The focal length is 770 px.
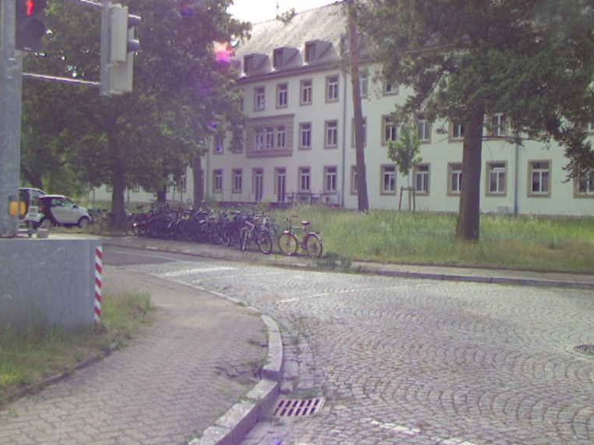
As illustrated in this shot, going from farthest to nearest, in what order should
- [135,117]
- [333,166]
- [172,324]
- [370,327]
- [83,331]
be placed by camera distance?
[333,166], [135,117], [370,327], [172,324], [83,331]

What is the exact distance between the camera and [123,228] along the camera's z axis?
29645mm

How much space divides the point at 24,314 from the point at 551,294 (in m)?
9.06

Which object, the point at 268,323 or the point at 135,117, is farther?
the point at 135,117

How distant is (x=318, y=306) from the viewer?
11.5 metres

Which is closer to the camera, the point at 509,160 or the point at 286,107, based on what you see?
the point at 509,160

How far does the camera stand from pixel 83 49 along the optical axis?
27.3 metres

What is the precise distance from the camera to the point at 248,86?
6818 cm

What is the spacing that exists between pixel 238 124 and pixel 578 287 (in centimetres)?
5611

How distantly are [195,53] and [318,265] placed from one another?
1530 centimetres

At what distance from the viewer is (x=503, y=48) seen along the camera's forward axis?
21.1 m

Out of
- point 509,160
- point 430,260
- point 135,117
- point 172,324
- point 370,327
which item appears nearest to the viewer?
point 172,324

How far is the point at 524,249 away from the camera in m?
19.3

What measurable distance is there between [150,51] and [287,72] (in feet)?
123

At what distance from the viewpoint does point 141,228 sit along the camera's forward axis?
2969 cm

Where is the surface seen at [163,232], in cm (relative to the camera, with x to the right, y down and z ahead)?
(-467, 33, 2645)

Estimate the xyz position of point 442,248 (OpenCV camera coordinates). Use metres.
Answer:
(3.71, 0.63, 20.21)

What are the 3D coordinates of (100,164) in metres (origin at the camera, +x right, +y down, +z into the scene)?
(-7.65, -2.16, 29.14)

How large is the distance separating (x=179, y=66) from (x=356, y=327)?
63.2 ft

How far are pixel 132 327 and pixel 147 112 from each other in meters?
24.1

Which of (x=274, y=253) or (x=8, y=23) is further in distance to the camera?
(x=274, y=253)

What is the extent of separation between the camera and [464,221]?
77.0 ft

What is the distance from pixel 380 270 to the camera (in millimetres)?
17072
